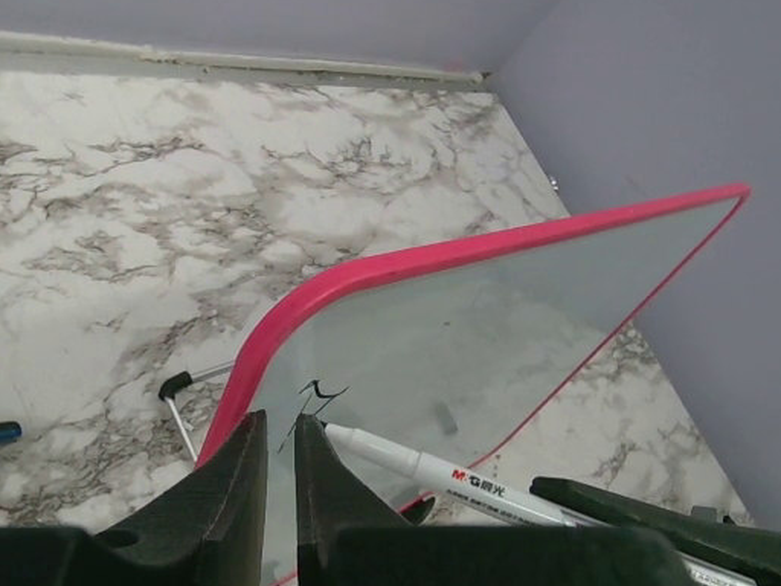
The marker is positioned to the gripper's right.
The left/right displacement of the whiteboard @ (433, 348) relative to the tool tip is 4.9cm to the right.
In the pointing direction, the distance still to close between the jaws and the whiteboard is 5.0cm.
